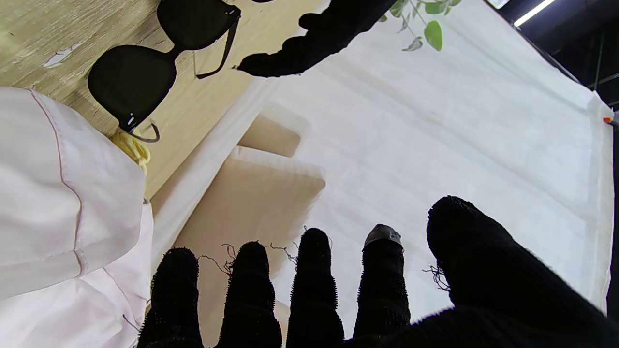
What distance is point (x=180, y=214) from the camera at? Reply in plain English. Along the camera's viewing axis, point (x=180, y=214) is 504 mm out.
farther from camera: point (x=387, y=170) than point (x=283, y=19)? Yes.
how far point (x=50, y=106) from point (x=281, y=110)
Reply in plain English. The distance from point (x=50, y=106) to point (x=281, y=110) is 500 mm.
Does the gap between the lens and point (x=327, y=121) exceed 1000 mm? No.
